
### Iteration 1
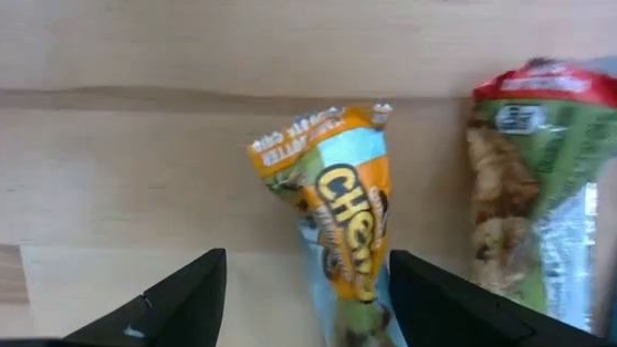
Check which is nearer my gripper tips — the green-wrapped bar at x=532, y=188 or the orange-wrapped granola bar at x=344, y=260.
The orange-wrapped granola bar

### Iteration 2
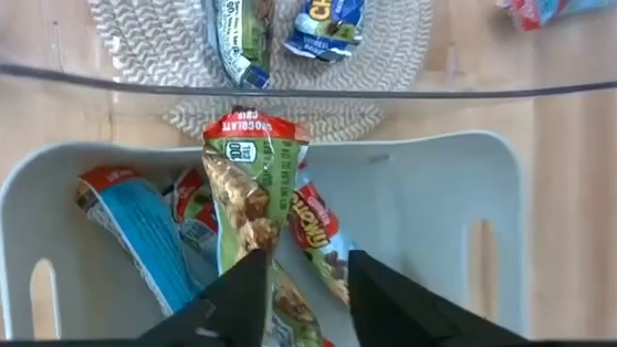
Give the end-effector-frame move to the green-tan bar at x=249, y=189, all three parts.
Left by 1.9 centimeters, up by 1.7 centimeters and forward by 2.2 centimeters

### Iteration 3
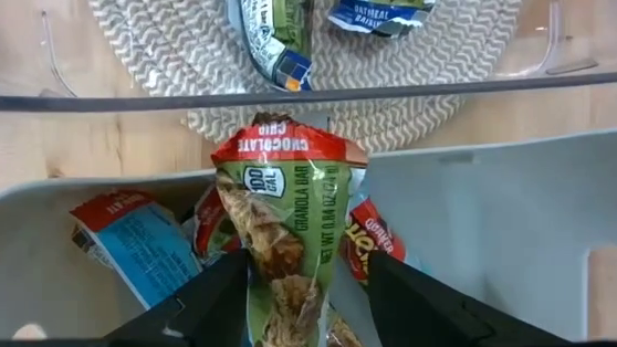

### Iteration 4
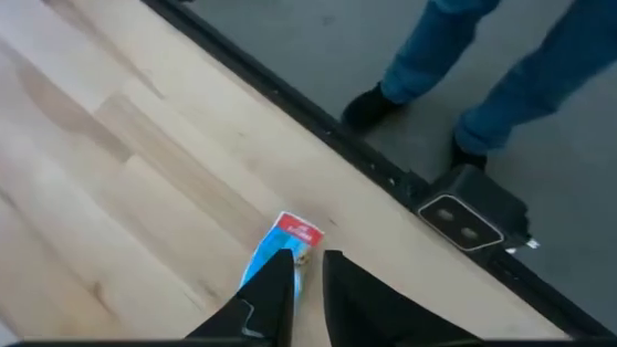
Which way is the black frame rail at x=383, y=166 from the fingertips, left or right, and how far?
Right by 6.9 centimeters
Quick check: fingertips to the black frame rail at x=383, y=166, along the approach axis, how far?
About 16.0 centimeters
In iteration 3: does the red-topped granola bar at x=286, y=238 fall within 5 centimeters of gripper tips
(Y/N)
Y
